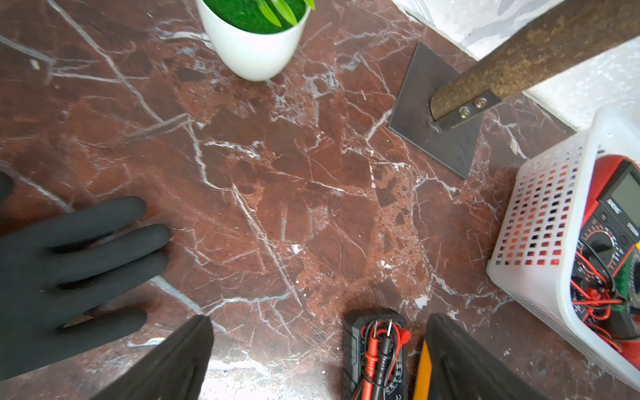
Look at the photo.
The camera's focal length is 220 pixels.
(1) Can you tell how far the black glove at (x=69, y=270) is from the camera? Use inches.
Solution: Around 6.5 in.
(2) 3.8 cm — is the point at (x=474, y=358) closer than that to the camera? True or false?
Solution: false
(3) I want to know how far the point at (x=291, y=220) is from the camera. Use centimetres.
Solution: About 24.6 cm.
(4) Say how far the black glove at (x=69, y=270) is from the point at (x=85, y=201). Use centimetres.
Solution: approx 5.8 cm
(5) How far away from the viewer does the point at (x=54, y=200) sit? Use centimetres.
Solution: Maybe 18.9 cm.
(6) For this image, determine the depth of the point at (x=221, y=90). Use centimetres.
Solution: Roughly 24.1 cm.
